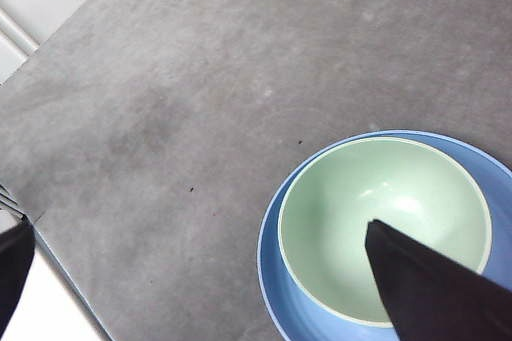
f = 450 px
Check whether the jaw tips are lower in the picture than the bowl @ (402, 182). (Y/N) Y
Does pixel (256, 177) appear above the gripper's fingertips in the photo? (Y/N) Y
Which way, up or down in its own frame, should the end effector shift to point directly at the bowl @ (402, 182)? down
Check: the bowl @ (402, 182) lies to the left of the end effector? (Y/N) N
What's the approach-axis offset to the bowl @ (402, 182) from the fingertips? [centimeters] 21.1
